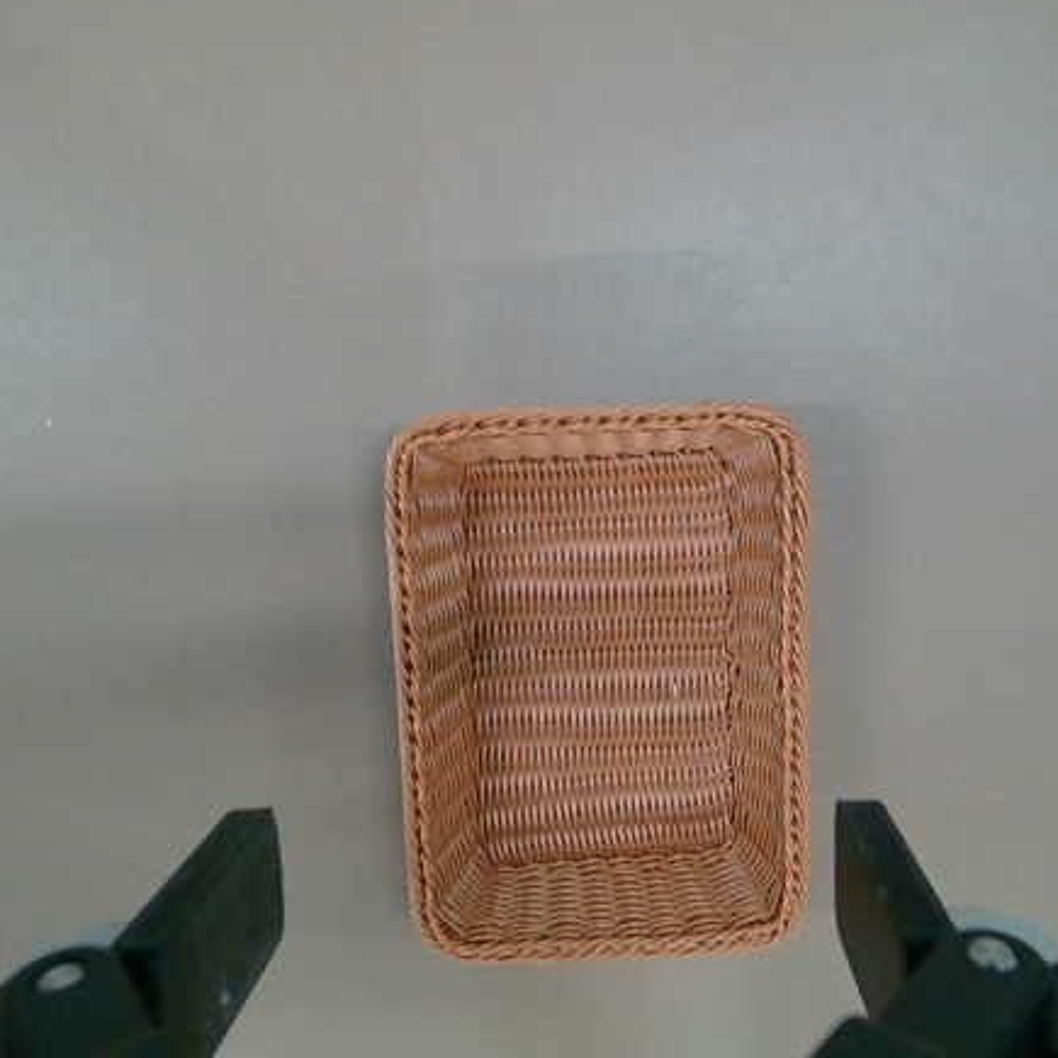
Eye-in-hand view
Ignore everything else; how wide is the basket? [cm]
23.8cm
